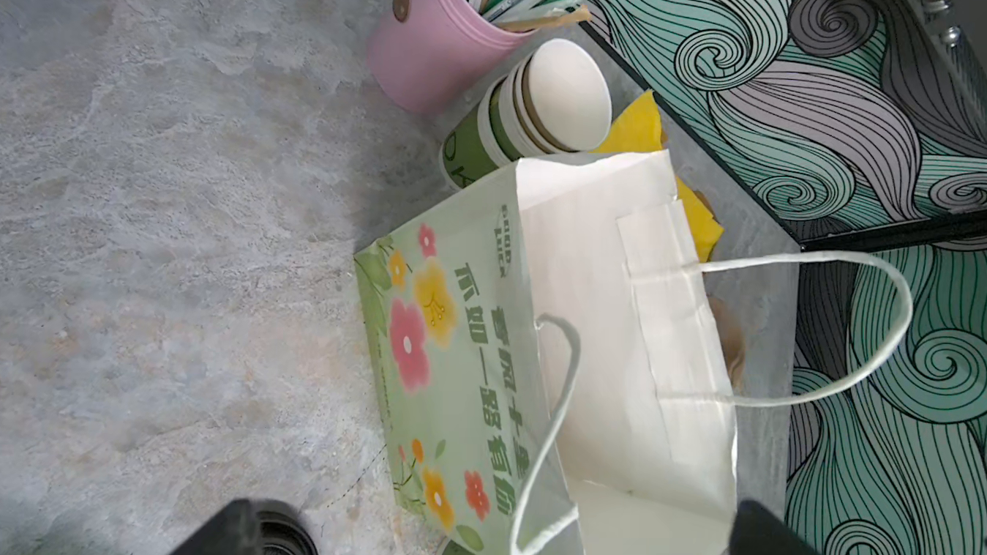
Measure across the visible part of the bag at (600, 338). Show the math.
True span ≈ 23.8 cm
Edge pixels: (466, 547), (683, 212)
Span in the image = sqrt((683 - 466)^2 + (547 - 212)^2) = 399 px
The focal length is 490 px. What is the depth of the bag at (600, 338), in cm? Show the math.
Distance = focal length * true span / span in the image = 490 * 23.8 / 399 = 29.2 cm
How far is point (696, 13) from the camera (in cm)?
67.5
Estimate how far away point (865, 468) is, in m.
0.778
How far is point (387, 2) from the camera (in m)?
0.514
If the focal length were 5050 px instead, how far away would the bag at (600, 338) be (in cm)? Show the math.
Distance = focal length * true span / span in the image = 5050 * 23.8 / 399 = 301.2 cm
